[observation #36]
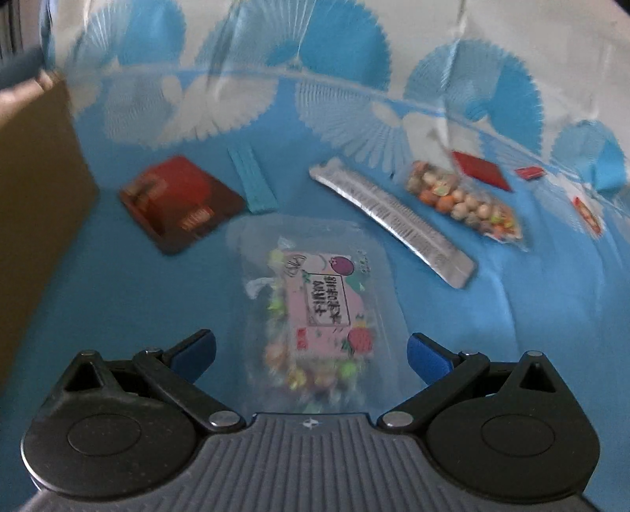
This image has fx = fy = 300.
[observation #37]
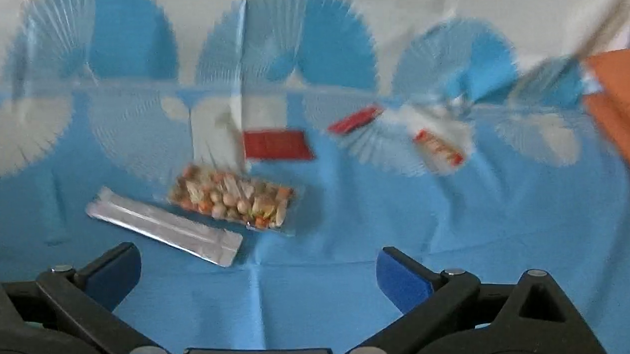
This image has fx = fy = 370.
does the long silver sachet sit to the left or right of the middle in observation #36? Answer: Right.
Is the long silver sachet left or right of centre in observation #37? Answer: Left.
